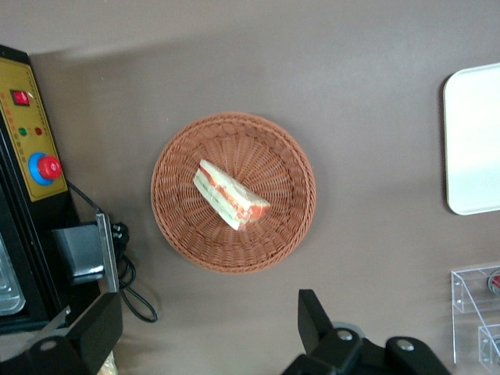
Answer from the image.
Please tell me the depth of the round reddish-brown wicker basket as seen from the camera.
~0.559 m
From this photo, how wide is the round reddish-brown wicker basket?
~0.291 m
